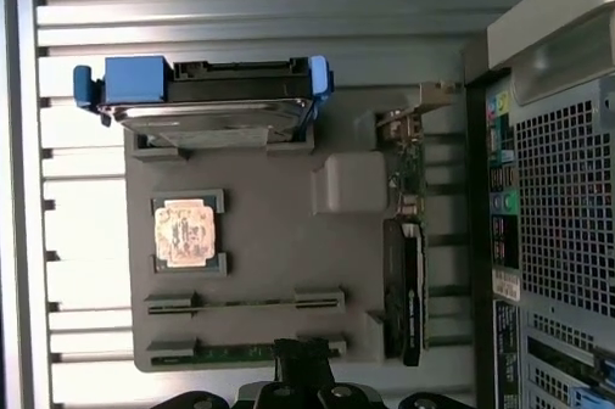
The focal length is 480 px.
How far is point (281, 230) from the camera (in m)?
0.365
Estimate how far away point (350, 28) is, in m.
0.375
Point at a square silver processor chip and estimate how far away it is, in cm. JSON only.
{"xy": [185, 229], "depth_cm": 35.1}
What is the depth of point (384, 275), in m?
0.339
